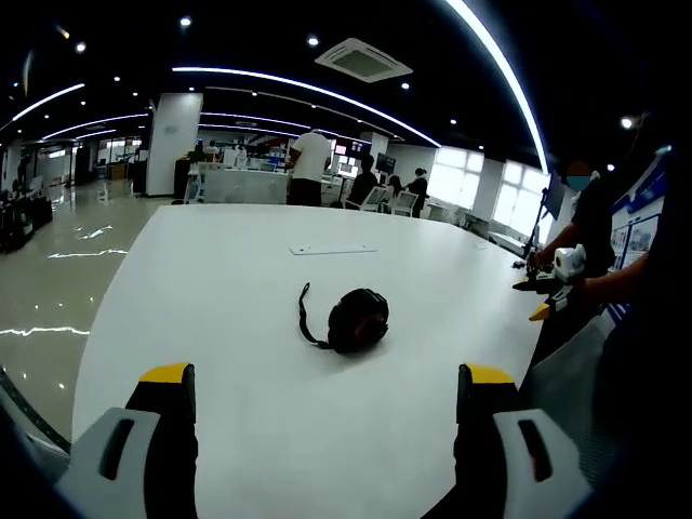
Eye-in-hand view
- For this image, is the camera closer to pixel (221,332) or not, when compared with pixel (226,414)?
- nope
- For this image, is the camera closer to pixel (151,342) or not, when compared with pixel (170,106)?
- yep
- For this image, is the camera closer to pixel (349,109) or not, when compared with pixel (173,318)?
- nope
- I'd like the distance from the camera to pixel (297,223).
- 884 millimetres
- How much is the distance from pixel (221,332) to pixel (151,342)?
- 109 millimetres
- For the log: distance between pixel (297,223) and pixel (173,318)?
- 659 millimetres
